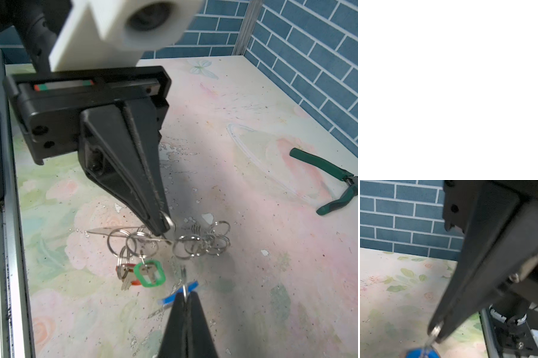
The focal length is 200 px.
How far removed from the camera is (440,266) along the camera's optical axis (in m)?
0.620

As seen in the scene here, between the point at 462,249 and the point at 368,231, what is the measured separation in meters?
0.642

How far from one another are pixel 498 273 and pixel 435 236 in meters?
0.604

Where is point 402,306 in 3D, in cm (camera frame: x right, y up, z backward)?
(-10.1, -7.5, -42.1)

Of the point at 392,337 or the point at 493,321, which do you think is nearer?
the point at 392,337

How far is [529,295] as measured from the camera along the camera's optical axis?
168 mm

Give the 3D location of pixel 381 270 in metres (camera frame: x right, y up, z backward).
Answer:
(-0.183, -0.005, -0.532)

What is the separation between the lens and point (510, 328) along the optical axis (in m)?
0.412

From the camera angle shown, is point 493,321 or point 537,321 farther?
point 537,321

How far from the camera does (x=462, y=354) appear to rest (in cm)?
34.7

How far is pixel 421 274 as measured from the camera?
0.560 m

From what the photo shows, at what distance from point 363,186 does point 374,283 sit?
31.8 centimetres

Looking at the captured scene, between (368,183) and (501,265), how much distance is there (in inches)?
24.68

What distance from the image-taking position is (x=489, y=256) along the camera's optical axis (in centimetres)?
11.8

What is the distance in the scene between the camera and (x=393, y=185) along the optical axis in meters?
0.638

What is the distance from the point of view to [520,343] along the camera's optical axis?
38.5 centimetres

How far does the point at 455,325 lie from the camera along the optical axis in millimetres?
111

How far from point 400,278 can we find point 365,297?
116 mm

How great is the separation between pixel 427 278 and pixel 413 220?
22.2cm

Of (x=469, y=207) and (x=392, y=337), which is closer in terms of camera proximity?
(x=469, y=207)

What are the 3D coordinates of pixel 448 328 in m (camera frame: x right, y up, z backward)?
(-0.001, -0.030, -0.110)

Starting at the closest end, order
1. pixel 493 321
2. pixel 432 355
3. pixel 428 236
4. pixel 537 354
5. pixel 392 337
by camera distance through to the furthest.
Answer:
pixel 432 355, pixel 392 337, pixel 537 354, pixel 493 321, pixel 428 236

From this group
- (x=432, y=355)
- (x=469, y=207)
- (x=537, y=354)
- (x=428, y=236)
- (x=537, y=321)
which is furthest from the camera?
(x=428, y=236)
